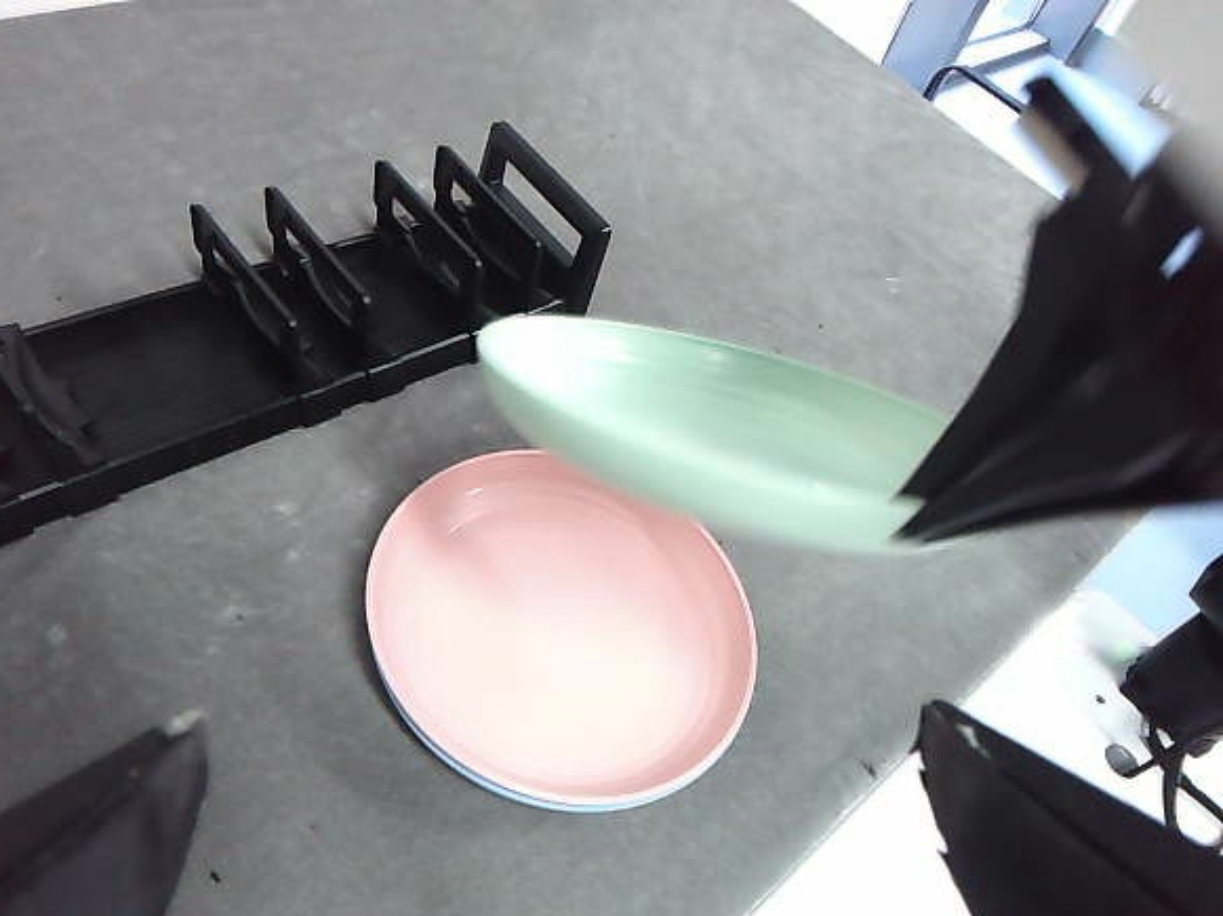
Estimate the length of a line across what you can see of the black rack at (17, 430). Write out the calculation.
Actual span ≈ 13.2 cm
Opposite edges: (193, 208), (280, 431)
Span in pixels = √((280 - 193)² + (431 - 208)²) = 239 px
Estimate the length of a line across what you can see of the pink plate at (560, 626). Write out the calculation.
Actual span ≈ 20.1 cm
Opposite edges: (372, 551), (740, 723)
Span in pixels = √((740 - 372)² + (723 - 551)²) = 406 px
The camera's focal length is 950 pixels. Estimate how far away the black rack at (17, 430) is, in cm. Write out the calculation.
Depth = focal length × actual span / span in pixels = 950 × 13.2 / 239 = 52.5 cm
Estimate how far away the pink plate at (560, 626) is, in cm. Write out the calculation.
Depth = focal length × actual span / span in pixels = 950 × 20.1 / 406 = 47.0 cm
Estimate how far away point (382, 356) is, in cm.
56.9
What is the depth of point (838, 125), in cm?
90.5
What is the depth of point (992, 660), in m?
0.566
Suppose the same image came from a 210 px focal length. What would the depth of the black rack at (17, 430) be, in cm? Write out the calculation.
Depth = focal length × actual span / span in pixels = 210 × 13.2 / 239 = 11.6 cm
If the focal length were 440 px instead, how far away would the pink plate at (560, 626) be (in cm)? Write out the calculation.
Depth = focal length × actual span / span in pixels = 440 × 20.1 / 406 = 21.8 cm
